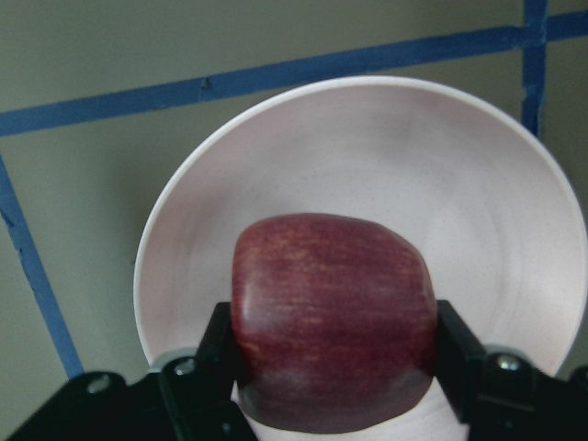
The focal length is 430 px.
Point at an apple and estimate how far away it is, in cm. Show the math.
Position in the image: (333, 305)
Endpoints: (232, 323), (435, 323)
Size in pixels = 435 − 232 = 203 px
Real size ≈ 6.2 cm
Distance from the camera = focal length × real size ÷ size in pixels = 430 × 6.2 ÷ 203 = 13.1 cm
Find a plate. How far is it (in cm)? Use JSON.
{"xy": [409, 155], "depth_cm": 18.4}
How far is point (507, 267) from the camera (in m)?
0.20
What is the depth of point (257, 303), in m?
0.13
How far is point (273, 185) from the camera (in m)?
0.19
